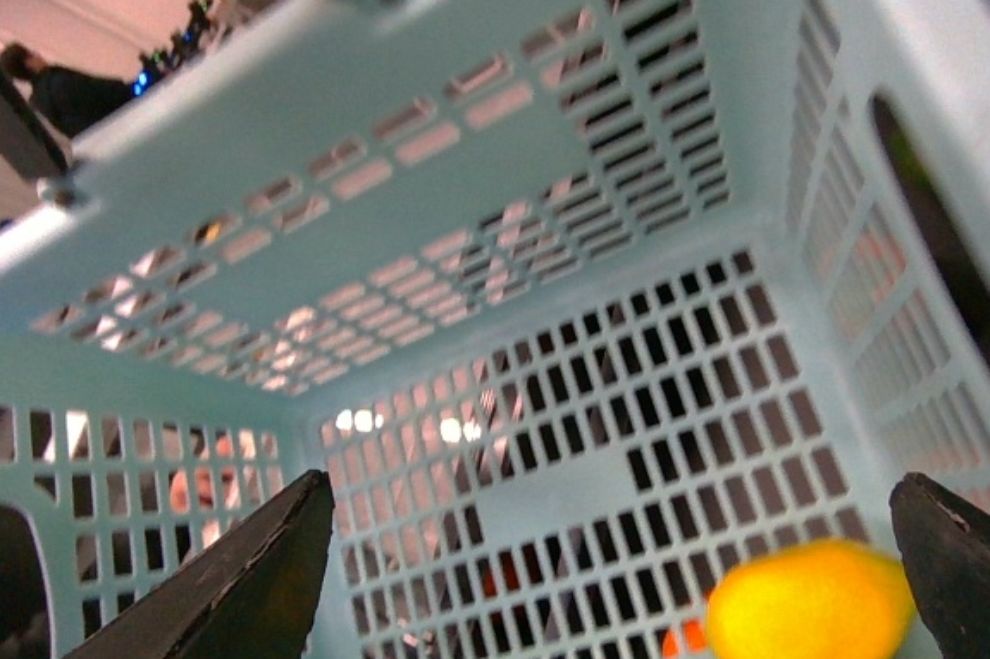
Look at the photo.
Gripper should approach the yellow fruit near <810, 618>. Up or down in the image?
down
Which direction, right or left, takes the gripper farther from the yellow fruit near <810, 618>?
left
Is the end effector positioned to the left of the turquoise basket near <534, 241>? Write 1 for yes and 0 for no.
0
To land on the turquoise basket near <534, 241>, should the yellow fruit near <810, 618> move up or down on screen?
up
